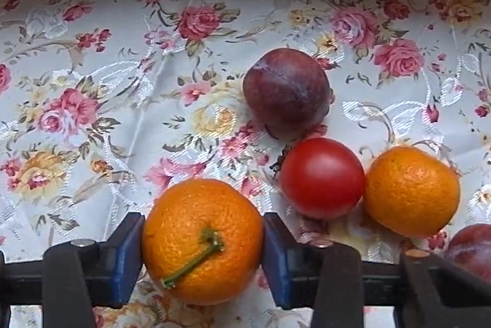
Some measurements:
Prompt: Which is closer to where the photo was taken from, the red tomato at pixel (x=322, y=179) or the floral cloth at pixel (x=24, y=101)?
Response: Going with the red tomato.

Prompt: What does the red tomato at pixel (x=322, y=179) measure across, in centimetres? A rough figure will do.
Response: Just about 4 cm.

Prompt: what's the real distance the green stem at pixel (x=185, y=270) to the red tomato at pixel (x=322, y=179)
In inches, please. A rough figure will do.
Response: roughly 3 in

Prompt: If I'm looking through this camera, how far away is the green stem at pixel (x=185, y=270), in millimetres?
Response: 124 mm, roughly.

